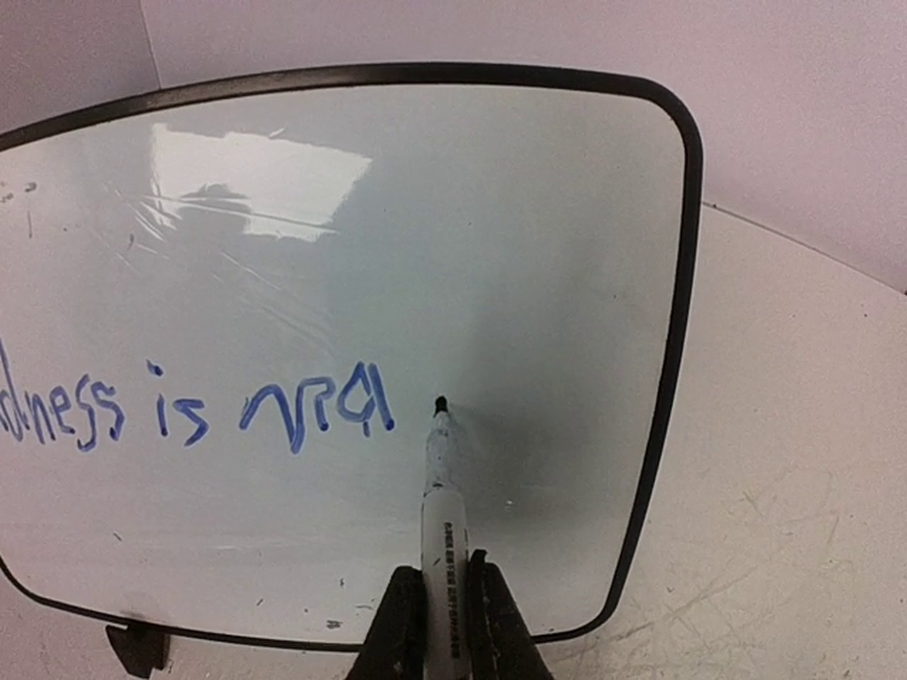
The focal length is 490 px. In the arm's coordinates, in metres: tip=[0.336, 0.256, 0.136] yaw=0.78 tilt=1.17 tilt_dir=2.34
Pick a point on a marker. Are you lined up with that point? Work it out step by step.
Marker: pixel (438, 490)
Going straight down, the gripper lands at: (453, 587)
Error right in the picture: about -0.004 m
Error up in the picture: about 0.020 m
Picture right, in the arm's axes = (cos(yaw), sin(yaw)) = (cos(0.78), sin(0.78)) = (0.711, 0.703)
Picture up, in the arm's axes = (-sin(yaw), cos(yaw)) = (-0.703, 0.711)
Move = error right * picture right + error up * picture up = -0.004 * (0.711, 0.703) + 0.020 * (-0.703, 0.711) = (-0.017, 0.011) m
New position = tip + move = (0.336, 0.256) + (-0.017, 0.011) = (0.319, 0.267) m
Distance to move = sqrt((-0.017)^2 + 0.011^2) = 0.02025 m
Lined up (within 0.02 m)? 0.02025 >= 0.02, so no
